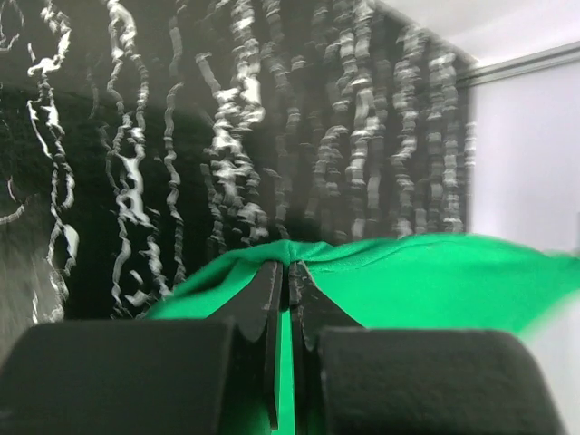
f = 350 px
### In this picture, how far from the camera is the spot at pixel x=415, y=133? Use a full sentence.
By my estimate, the spot at pixel x=415, y=133 is 62 cm from the camera.

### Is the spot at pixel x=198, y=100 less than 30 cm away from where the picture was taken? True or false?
False.

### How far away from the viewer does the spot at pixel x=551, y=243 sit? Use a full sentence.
The range from the camera to the spot at pixel x=551, y=243 is 72 cm.

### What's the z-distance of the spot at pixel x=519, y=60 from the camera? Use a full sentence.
The camera sees the spot at pixel x=519, y=60 at a depth of 73 cm.

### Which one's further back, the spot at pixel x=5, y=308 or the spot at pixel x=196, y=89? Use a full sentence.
Between the spot at pixel x=196, y=89 and the spot at pixel x=5, y=308, the one that lies farther from the camera is the spot at pixel x=196, y=89.

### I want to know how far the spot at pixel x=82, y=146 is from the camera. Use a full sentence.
Measured from the camera, the spot at pixel x=82, y=146 is 29 cm away.

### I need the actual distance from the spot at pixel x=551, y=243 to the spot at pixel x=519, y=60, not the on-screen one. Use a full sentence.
The estimated distance from the spot at pixel x=519, y=60 to the spot at pixel x=551, y=243 is 39 cm.

